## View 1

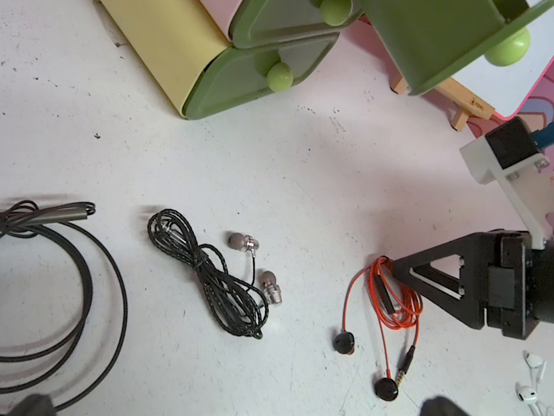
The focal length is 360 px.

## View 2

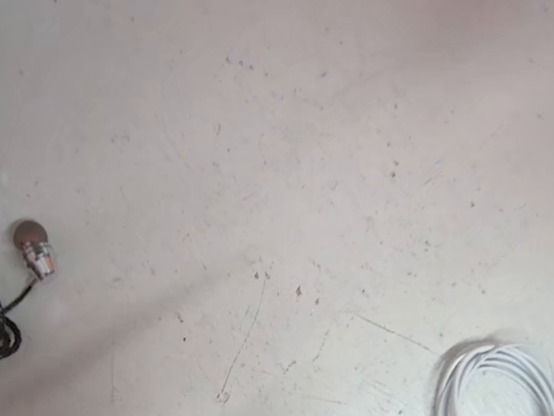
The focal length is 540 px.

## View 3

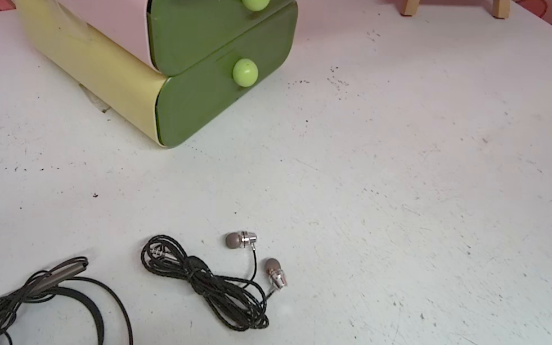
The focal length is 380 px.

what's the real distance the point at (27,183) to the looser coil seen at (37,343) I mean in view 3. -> Approx. 124mm
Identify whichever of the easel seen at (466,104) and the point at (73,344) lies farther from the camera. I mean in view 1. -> The easel seen at (466,104)
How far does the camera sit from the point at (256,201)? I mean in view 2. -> Approx. 249mm
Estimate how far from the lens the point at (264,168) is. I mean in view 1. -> Approx. 325mm
